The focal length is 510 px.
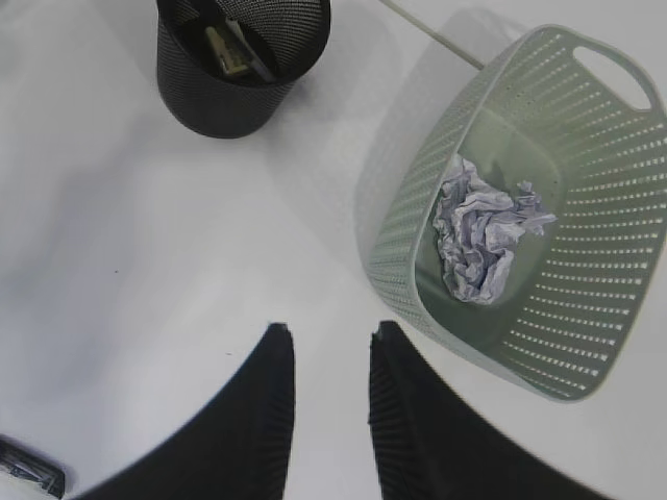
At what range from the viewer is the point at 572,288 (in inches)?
14.48

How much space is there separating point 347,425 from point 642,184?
0.265m

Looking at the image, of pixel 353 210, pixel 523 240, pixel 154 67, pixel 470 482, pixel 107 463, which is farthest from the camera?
pixel 523 240

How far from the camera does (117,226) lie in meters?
0.309

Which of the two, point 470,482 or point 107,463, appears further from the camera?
point 107,463

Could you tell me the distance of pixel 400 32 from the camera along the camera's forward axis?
388 millimetres

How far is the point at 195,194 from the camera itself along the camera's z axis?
0.326 meters

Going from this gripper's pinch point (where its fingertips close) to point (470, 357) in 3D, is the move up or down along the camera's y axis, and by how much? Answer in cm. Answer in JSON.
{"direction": "down", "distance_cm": 5.1}

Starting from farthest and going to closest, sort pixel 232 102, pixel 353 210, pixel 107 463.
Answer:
pixel 353 210, pixel 107 463, pixel 232 102

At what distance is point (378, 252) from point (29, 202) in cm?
20.8

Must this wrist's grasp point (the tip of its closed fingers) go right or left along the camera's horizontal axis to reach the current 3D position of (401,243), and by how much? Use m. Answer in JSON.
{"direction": "right", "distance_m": 0.039}

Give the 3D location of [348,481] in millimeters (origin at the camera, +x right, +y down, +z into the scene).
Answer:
(8, 166, 340)

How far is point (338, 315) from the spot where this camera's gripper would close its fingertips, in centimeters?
23.1

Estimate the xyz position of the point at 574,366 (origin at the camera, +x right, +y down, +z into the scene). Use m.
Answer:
(0.150, 0.085, 0.324)

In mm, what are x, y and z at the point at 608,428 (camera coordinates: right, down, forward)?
(219, 160, 416)

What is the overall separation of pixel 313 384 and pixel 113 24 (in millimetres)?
262

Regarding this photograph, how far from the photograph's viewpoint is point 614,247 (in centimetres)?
35.8

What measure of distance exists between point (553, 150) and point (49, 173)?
1.186 ft

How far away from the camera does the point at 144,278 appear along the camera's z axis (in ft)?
1.021

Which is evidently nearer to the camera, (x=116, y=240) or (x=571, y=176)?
(x=116, y=240)

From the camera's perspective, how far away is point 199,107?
285 millimetres

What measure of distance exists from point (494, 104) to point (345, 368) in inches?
9.03

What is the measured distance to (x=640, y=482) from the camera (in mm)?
420

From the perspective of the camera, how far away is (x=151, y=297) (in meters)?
0.312

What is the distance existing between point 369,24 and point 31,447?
0.346 metres

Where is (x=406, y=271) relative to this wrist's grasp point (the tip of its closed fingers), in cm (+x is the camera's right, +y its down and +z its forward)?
(3.9, -0.3, 15.1)

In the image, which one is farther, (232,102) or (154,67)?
(154,67)
